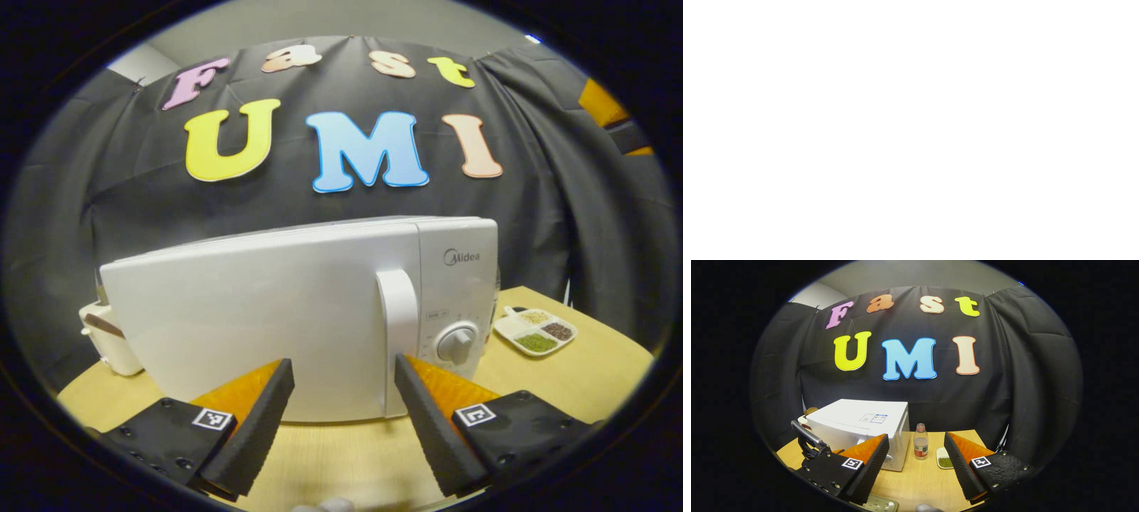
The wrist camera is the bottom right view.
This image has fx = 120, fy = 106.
The bottle near (920,442) — depth, in centimetres? -> Depth: 37.6 cm.
How far off is the spot at pixel (863,417) from whoever took this picture, in centimetres? -> It's about 36.9 cm away.
camera to the spot at pixel (837,434) distance pls
Report lengths in centimetres. -> 27.7 cm or so.
For this image, determine the depth of the spot at pixel (856,362). Report lengths in centimetres. -> The spot at pixel (856,362) sits about 67.7 cm away.
Give me the depth of the spot at pixel (941,326). Report lengths in centimetres. -> 62.4 cm from the camera.
Where along the depth axis is the spot at pixel (931,342), counting from the camera, in centimetres? -> The depth is 64.3 cm.
Report the depth value at the spot at pixel (843,350). Report lengths in centimetres. -> I'd say 66.3 cm.
